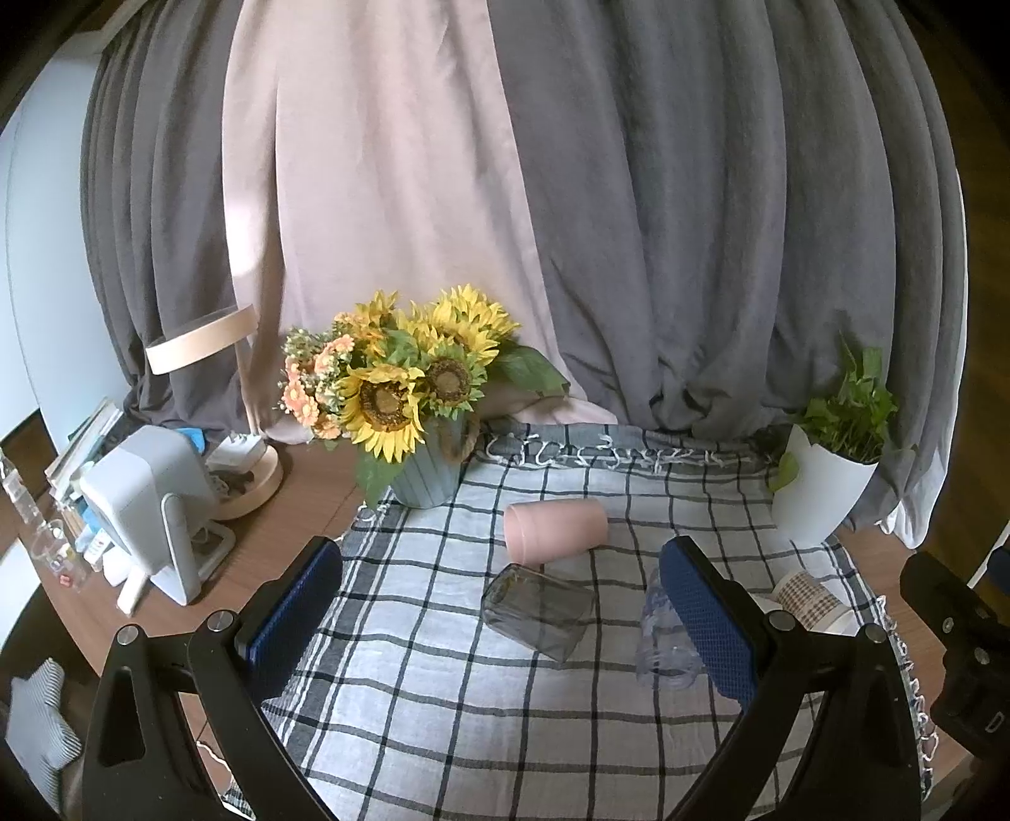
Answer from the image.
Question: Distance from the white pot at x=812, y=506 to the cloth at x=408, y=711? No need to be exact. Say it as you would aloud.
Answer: fifty-one centimetres

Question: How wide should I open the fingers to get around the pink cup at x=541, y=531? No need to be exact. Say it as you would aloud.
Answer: seven centimetres

